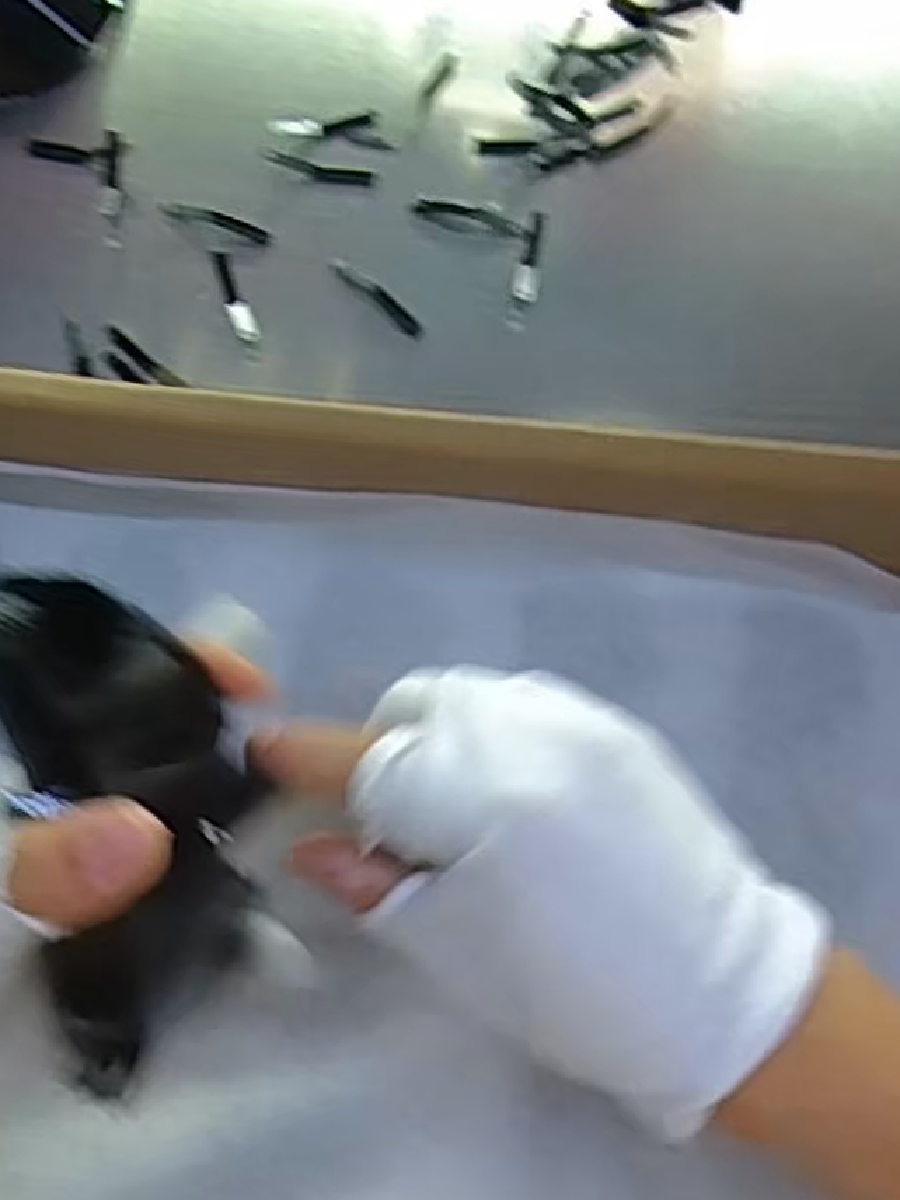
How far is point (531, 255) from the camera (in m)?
0.48
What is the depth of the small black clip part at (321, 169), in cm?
50.5
